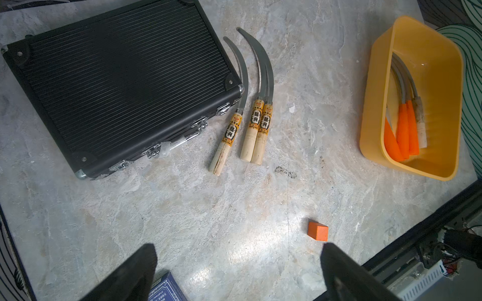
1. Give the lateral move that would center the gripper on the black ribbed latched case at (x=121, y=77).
7.2 in left
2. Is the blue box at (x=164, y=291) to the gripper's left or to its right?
Left
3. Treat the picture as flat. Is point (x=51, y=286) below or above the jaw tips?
Below
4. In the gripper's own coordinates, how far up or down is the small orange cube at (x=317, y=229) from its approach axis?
8.4 in down
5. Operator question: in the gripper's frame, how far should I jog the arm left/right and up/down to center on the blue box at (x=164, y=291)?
5.1 in left; 9.8 in down
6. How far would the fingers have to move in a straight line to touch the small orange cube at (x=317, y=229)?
Around 13.3 in
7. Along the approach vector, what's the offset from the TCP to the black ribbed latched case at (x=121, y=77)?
Around 8.9 in
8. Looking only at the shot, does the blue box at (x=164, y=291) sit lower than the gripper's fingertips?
Yes
